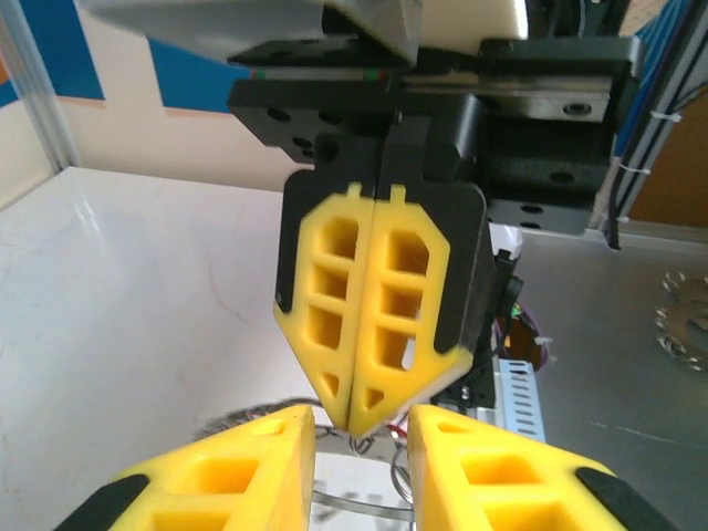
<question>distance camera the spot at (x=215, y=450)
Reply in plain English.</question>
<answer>Around 72 mm.</answer>
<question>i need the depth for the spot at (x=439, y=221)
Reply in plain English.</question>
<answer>Maybe 98 mm.</answer>
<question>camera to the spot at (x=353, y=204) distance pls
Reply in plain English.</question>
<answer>Looks like 106 mm.</answer>
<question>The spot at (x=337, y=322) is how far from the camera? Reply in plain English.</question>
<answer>Estimated at 120 mm.</answer>
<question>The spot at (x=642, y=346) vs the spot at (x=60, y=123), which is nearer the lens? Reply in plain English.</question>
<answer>The spot at (x=642, y=346), I think.</answer>
